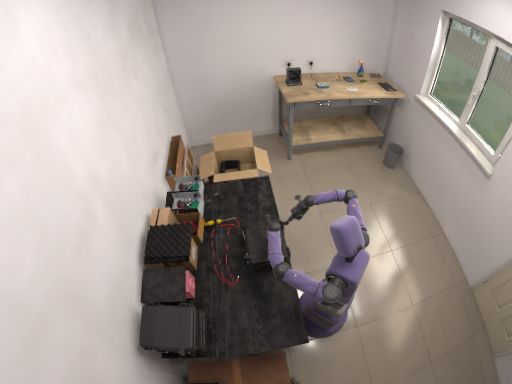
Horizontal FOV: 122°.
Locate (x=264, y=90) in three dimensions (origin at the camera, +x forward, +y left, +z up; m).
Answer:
(2.830, -0.106, 1.266)

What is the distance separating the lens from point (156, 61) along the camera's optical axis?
1971 millimetres

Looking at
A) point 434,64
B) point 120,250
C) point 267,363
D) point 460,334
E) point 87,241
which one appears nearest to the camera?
point 87,241

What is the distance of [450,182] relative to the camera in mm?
1985

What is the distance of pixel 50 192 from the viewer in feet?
2.018

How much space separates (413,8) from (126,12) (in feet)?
9.385

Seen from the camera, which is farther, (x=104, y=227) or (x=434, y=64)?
(x=434, y=64)

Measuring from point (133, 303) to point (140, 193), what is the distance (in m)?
0.691

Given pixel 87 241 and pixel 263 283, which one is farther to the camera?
pixel 263 283

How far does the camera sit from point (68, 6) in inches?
23.86

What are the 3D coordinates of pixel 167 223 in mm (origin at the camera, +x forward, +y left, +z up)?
(1401, 542, -193)

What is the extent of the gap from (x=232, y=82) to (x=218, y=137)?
32.43 inches

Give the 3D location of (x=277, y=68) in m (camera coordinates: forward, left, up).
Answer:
(2.618, -0.257, 1.475)

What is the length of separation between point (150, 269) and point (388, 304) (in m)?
1.948

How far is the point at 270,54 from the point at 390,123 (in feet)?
5.739

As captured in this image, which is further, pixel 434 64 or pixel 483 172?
pixel 434 64

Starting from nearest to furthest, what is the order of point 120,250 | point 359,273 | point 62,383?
point 62,383
point 359,273
point 120,250

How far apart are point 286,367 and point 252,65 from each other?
2.884 m

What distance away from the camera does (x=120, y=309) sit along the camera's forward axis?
908 mm

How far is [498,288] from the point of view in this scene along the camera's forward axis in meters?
1.303

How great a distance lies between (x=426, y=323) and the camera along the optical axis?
1583 mm

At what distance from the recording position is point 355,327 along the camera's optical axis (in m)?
1.693

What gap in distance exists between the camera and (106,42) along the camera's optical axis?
1.009 m
